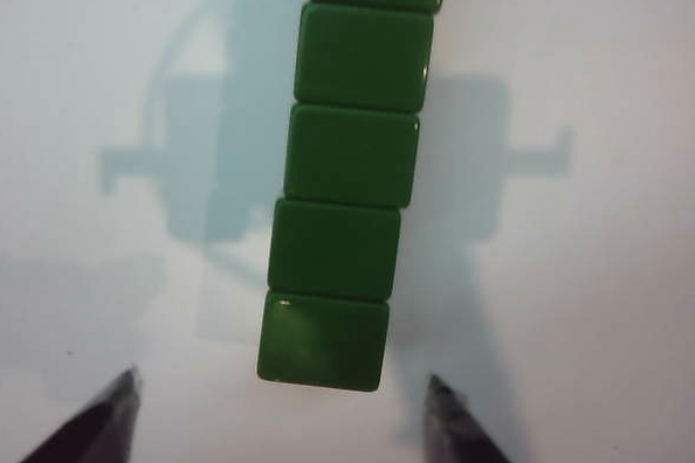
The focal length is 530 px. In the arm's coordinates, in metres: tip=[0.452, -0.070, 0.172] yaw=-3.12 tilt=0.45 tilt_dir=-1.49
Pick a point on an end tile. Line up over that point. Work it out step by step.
End tile: pixel (323, 340)
Where the gripper would land: (309, 278)
Offset right in the picture: about 0.006 m
Offset up in the picture: about -0.022 m
Picture right, in the arm's axes = (cos(yaw), sin(yaw)) = (cos(-3.12), sin(-3.12)) = (-1.000, -0.022)
Picture up, in the arm's axes = (-sin(yaw), cos(yaw)) = (0.022, -1.000)
Move = offset right * picture right + offset up * picture up = 0.006 * (-1.000, -0.022) + (-0.022) * (0.022, -1.000) = (-0.006, 0.022) m
New position = tip + move = (0.452, -0.070) + (-0.006, 0.022) = (0.446, -0.048) m
Length of the move = sqrt((-0.006)^2 + 0.022^2) = 0.023 m
Lined up already (within 0.02 m)? 0.023 >= 0.02, so no
